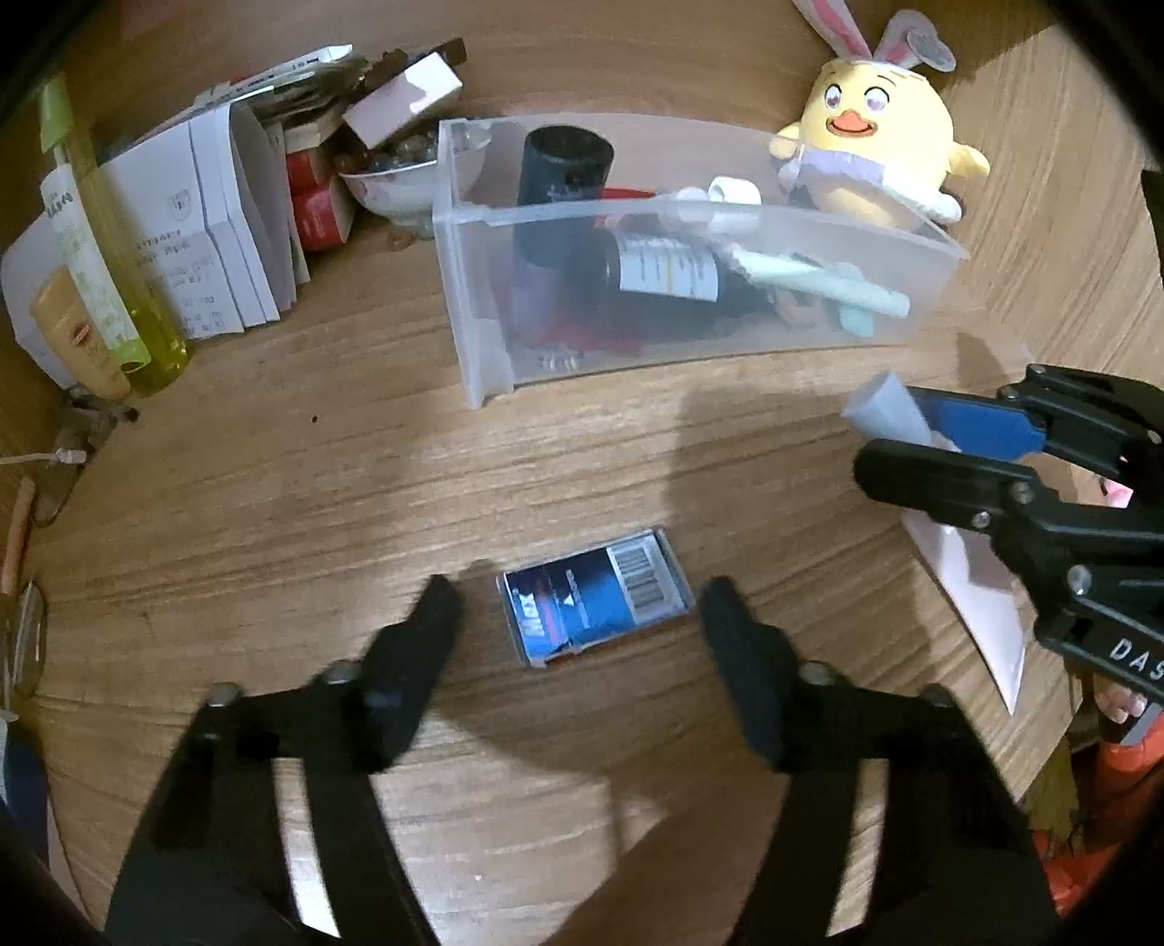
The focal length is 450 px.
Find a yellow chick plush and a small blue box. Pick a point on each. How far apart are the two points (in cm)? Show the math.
Yellow chick plush: at (874, 161), depth ≈ 22.3 cm
Small blue box: at (595, 599), depth ≈ 12.0 cm
Offset across the image ≈ 34.9 cm
Depth offset = 22.3 − 12.0 = 10.3 cm
Total distance = √(offset across the image² + depth offset²) = √(34.9² + 10.3²) = 36.4 cm
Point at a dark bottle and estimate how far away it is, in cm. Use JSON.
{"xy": [655, 273], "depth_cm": 14.1}
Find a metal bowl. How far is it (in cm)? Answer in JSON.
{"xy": [393, 183], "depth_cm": 21.2}
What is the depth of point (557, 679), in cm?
11.4
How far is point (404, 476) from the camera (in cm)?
14.9
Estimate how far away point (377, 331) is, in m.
0.195
